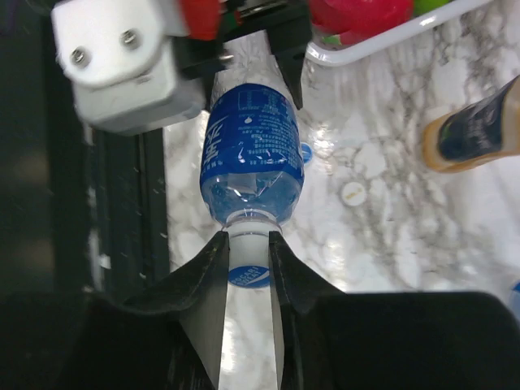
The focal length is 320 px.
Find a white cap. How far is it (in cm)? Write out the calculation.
Location: (248, 235)
Opposite edges: (253, 220), (253, 288)
Size in the image = 288 − 220 = 68 px
Actual size ≈ 3.3 cm
Depth = focal length × actual size / size in the image = 320 × 3.3 / 68 = 15.5 cm
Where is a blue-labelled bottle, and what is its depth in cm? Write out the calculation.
Location: (252, 166)
Opposite edges: (201, 185), (301, 185)
Size in the image = 301 − 201 = 100 px
Actual size ≈ 5.7 cm
Depth = focal length × actual size / size in the image = 320 × 5.7 / 100 = 18.2 cm
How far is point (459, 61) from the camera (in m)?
0.379
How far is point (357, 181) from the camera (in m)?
0.387
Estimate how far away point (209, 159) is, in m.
0.179
